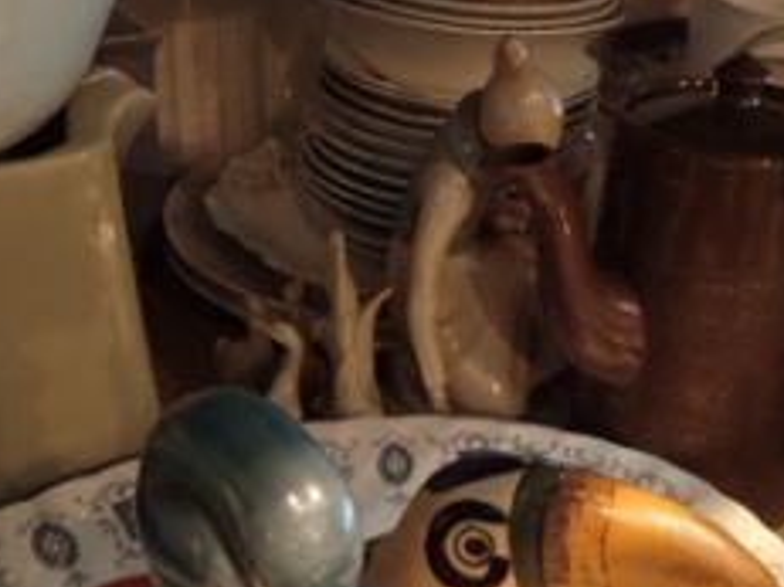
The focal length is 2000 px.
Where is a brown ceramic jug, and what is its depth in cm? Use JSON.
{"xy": [704, 276], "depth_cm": 93.9}
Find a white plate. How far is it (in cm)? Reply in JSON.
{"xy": [463, 5], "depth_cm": 102.1}
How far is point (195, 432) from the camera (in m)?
0.678
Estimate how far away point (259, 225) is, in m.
1.106
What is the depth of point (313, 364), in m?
1.005
